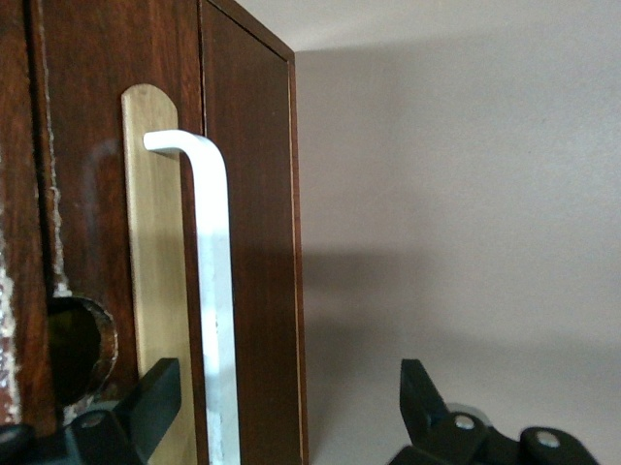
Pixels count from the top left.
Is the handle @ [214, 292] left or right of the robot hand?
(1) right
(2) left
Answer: 2
